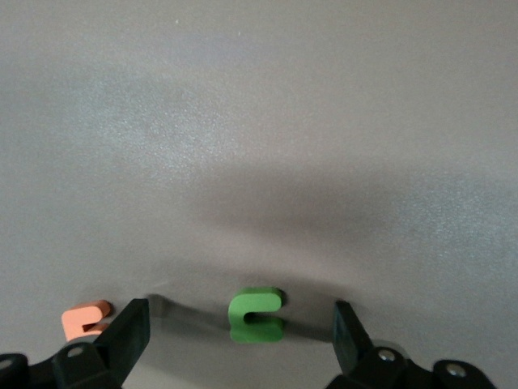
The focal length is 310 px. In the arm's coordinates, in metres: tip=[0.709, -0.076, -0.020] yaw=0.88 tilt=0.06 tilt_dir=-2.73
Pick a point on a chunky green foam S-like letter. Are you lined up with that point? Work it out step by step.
Chunky green foam S-like letter: pixel (248, 327)
Spot straight below the gripper: (241, 316)
Offset right in the picture ~ 0.006 m
Offset up in the picture ~ 0.005 m, ignoring height (the point only appears below the landing spot because of the viewpoint)
Picture right, in the arm's axes = (cos(yaw), sin(yaw)) = (cos(0.88), sin(0.88)) = (0.637, 0.771)
Picture up, in the arm's axes = (-sin(yaw), cos(yaw)) = (-0.771, 0.637)
Move = offset right * picture right + offset up * picture up = 0.006 * (0.637, 0.771) + 0.005 * (-0.771, 0.637) = (0.000, 0.008) m
Target = tip + move = (0.709, -0.076) + (0.000, 0.008) = (0.709, -0.068) m
Distance to move = sqrt(0.000**2 + 0.008**2) = 0.008 m
Lined up (within 0.02 m)? 0.008 < 0.02, so yes
